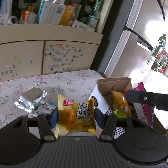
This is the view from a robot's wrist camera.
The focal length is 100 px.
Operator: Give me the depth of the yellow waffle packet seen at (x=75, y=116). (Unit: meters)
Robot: 0.126 meters.
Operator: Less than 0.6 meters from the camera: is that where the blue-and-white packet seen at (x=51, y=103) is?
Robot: Yes.
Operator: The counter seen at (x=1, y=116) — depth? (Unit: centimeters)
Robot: 17.8 centimeters.
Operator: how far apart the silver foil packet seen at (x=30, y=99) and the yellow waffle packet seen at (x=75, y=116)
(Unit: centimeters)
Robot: 16.6 centimeters.
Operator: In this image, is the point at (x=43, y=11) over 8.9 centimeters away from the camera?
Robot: Yes.
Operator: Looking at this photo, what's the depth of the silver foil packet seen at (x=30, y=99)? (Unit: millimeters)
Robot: 228 millimeters.
